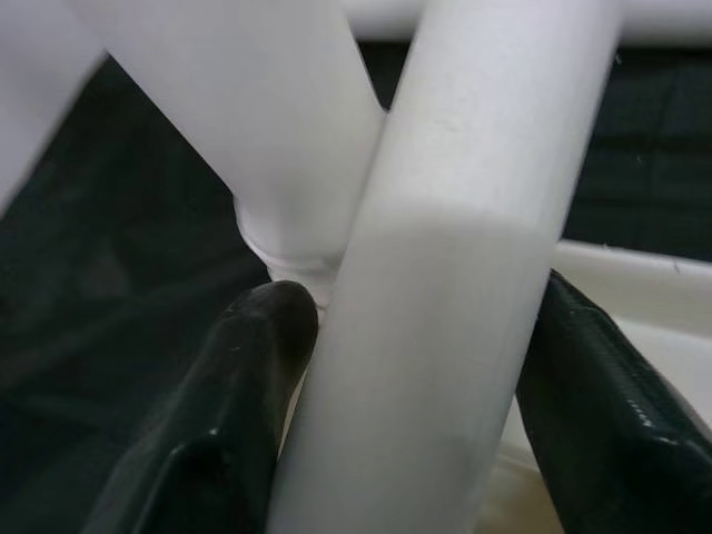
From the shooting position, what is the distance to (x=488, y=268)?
0.07 m

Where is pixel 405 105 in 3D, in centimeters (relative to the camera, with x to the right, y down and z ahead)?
(0.8, -2.8, 8.0)

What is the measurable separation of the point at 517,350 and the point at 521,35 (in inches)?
2.03

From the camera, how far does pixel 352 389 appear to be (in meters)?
0.07

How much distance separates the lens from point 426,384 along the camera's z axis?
0.217 ft

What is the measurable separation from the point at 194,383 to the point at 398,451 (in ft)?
0.10

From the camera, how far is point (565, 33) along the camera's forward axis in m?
0.08

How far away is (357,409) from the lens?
67 millimetres

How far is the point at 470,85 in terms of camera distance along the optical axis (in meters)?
0.07

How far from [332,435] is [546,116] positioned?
0.202 ft

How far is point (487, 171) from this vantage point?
70 millimetres

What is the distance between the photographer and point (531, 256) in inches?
2.79

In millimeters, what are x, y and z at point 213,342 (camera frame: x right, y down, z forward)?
(-23, 12, 72)

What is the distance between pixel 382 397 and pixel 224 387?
2.3 centimetres

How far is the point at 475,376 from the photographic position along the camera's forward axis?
67 millimetres

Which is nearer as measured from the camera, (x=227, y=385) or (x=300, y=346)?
(x=227, y=385)

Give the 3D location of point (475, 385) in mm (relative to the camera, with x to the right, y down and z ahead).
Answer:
(17, 18, 68)

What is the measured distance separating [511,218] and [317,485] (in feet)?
0.16

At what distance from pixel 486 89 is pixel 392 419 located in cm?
5.4
